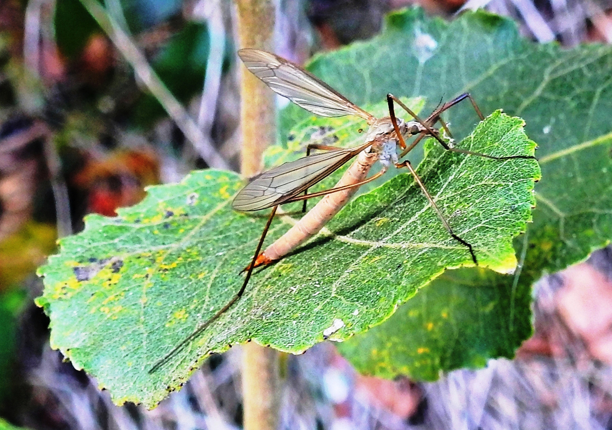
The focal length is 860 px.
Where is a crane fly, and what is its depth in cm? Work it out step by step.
Position in the image: (327, 162)
Edges: (152, 369), (467, 94)
Size in pixels = √((467 − 152)² + (369 − 94)²) = 418 px
Physical size ≈ 5.2 cm
Depth = focal length × physical size ÷ size in pixels = 860 × 5.2 ÷ 418 = 10.7 cm
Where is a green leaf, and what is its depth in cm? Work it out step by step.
Position in the image: (282, 298)
Edges: (51, 324), (532, 196)
Size in pixels = √((532 − 51)² + (324 − 196)²) = 498 px
Physical size ≈ 5.4 cm
Depth = focal length × physical size ÷ size in pixels = 860 × 5.4 ÷ 498 = 9.3 cm
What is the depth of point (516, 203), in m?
0.081
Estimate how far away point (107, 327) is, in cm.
9.4
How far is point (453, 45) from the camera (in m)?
0.131
